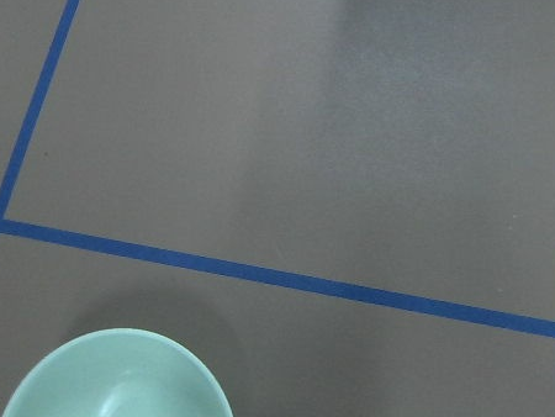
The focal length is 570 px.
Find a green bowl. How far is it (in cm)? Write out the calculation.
Location: (120, 397)
Edges: (11, 397), (225, 397)
Apparent span = 225 - 11 = 214 px
Actual span ≈ 12.3 cm
Distance = focal length · actual span / apparent span = 570 · 12.3 / 214 = 32.8 cm
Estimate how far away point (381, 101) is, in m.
0.41
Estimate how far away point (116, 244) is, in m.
0.40
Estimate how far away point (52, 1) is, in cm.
45.0
